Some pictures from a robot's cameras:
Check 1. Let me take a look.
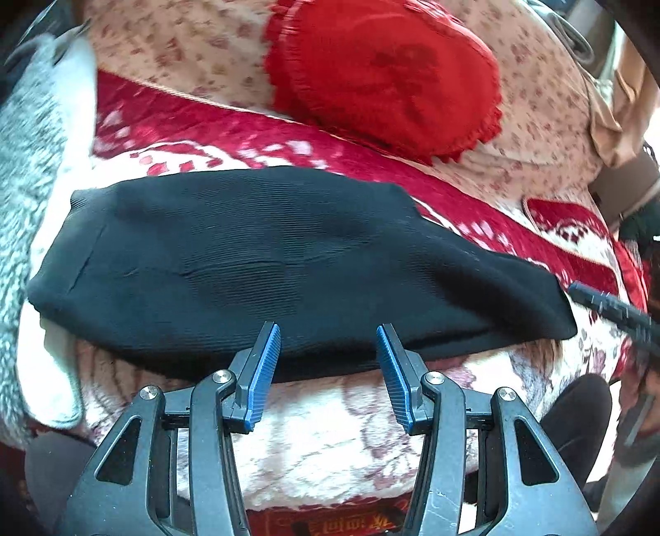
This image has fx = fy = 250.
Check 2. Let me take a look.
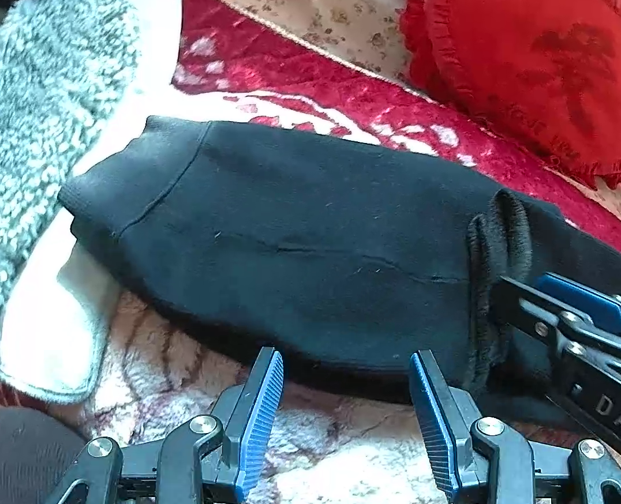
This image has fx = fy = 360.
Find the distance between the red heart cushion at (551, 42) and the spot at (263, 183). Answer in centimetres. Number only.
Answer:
34.2
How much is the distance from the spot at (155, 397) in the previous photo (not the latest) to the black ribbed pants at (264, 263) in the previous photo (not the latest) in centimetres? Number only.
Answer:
10.4
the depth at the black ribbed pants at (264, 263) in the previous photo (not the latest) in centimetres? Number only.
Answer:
15.3
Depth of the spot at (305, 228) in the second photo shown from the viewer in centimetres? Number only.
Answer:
18.2
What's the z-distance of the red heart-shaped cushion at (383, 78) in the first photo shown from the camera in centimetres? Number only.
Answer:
27.2
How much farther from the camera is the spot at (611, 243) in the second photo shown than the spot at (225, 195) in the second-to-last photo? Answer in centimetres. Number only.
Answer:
9.0
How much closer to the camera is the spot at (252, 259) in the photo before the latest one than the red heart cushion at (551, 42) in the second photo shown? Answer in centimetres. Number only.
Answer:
11.4
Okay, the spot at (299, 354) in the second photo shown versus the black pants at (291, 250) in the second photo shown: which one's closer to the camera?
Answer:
spot at (299, 354) in the second photo shown
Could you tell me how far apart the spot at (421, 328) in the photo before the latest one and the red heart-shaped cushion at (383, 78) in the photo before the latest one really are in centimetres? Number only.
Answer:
32.4
